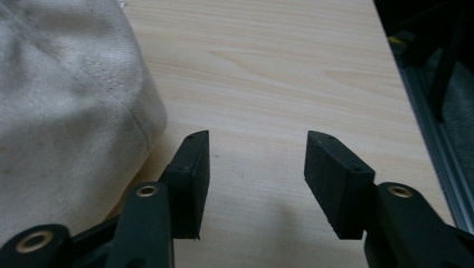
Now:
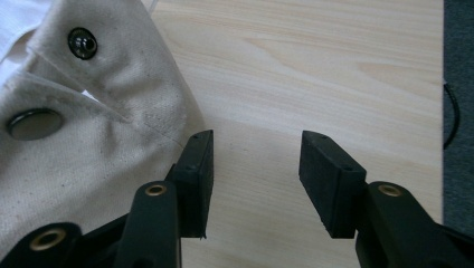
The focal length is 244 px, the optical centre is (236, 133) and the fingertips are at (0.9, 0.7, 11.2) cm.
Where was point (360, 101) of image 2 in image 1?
[334, 102]
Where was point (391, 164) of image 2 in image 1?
[381, 161]
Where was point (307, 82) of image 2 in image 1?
[279, 87]
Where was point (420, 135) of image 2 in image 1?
[400, 131]
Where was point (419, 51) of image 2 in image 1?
[376, 62]
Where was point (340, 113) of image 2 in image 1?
[317, 114]
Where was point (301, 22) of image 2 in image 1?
[263, 39]
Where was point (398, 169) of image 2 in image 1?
[389, 165]
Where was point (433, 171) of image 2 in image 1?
[424, 165]
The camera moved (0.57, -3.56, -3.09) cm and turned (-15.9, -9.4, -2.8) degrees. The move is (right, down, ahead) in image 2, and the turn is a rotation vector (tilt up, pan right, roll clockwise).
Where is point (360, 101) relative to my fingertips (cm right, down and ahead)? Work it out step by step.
Match in image 1: (334, 102)
Lens distortion: small
With the camera's turn undone = (334, 102) rotated by (15.9, 9.4, 2.8) degrees = (398, 29)
Parallax in y = 29 − 101 = -72 px
Pixels from centre = 29 − 133 = -104 px
Depth = (focal length × move down − pixels from centre × move ahead) ÷ parallax = (244 × (-3.56) − (-104) × (-3.09)) ÷ (-72) = (-868.64 − 321.36) ÷ (-72) = -1190 ÷ (-72) = 16.5 cm
Right of the camera = (x − centre x) × depth ÷ focal length = (360 − 236) × 16.5 ÷ 244 = 8.4 cm
Down from the camera = (y − centre y) × depth ÷ focal length = (101 − 133) × 16.5 ÷ 244 = -2.2 cm
Offset = (right, down, depth) − fingertips = (8.4, -2.2, 16.5) − (0.9, 0.7, 11.2) = (7.5, -2.9, 5.3) cm
Would closing now pinch that exact spot? no
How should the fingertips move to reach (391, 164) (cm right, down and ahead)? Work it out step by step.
Match in image 1: (381, 161)
Lens distortion: small
With the camera's turn undone = (381, 161) rotated by (15.9, 9.4, 2.8) degrees = (442, 101)
Parallax in y = 101 − 164 = -63 px
Pixels from centre = 101 − 133 = -32 px
Depth = (focal length × move down − pixels from centre × move ahead) ÷ parallax = (244 × (-3.56) − (-32) × (-3.09)) ÷ (-63) = (-868.64 − 98.88) ÷ (-63) = -967.52 ÷ (-63) = 15.4 cm
Right of the camera = (x − centre x) × depth ÷ focal length = (391 − 236) × 15.4 ÷ 244 = 9.8 cm
Down from the camera = (y − centre y) × depth ÷ focal length = (164 − 133) × 15.4 ÷ 244 = 2.0 cm
Offset = (right, down, depth) − fingertips = (9.8, 2.0, 15.4) − (0.9, 0.7, 11.2) = (8.9, 1.3, 4.2) cm
Would closing now pinch that exact spot? no
